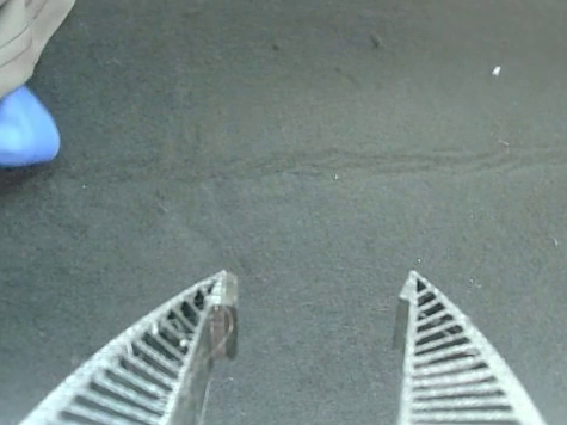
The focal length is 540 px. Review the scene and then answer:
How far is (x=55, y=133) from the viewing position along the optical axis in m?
0.238

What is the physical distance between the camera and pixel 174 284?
9.26 inches

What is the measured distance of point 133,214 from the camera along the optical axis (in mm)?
245

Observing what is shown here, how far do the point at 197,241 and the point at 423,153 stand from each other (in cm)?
15.4

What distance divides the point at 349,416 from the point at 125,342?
16.1 centimetres

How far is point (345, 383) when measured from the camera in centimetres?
24.0

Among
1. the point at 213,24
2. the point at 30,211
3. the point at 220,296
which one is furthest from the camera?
the point at 213,24

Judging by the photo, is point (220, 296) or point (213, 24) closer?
point (220, 296)

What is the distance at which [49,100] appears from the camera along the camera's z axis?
259mm

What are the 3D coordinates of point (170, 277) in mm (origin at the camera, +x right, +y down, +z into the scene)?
(-50, 29, 236)

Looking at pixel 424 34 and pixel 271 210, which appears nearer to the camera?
pixel 271 210

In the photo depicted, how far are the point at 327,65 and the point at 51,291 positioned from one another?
0.210 m

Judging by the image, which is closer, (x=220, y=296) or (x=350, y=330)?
(x=220, y=296)

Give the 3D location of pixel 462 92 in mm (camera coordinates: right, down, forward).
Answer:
(121, -81, 366)

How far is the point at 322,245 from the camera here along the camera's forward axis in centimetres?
27.1

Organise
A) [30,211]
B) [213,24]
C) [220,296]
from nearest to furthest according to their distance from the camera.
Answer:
[220,296] → [30,211] → [213,24]

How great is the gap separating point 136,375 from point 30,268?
0.493ft

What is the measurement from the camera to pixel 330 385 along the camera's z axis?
23.7cm

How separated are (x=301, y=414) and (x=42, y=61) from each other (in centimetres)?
20.9

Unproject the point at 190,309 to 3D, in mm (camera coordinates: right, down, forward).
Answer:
(-19, 20, 111)

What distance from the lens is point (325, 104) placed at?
0.318m

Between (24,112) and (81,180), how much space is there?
40mm

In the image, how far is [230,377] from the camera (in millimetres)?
224
